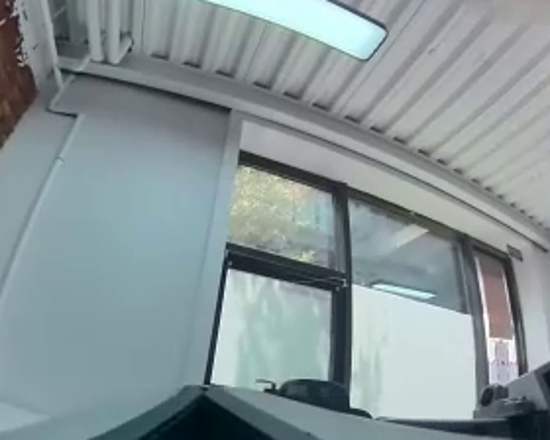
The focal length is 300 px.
> I want to know how far pixel (356,338) is from the camera. [m] Roughly is fine.
2.0 meters
> what is distance of pixel (354,403) to the camera
[m] Roughly is fine.
1.8 meters
> how far is it pixel (101,252) to pixel (437,75)
[m] Roughly is fine.
2.4 meters
> depth from camera for pixel (413,287)
[m] Roughly is fine.
2.5 meters
> Pixel (219,134) and pixel (101,252): which is further from the camera?
pixel (219,134)
> In this picture, how far from the camera is pixel (128,85) (m)? Roughly is fine.
1.8 meters
> What is the distance between the camera and pixel (437,75) (m)? Roughly is fine.
2.0 meters
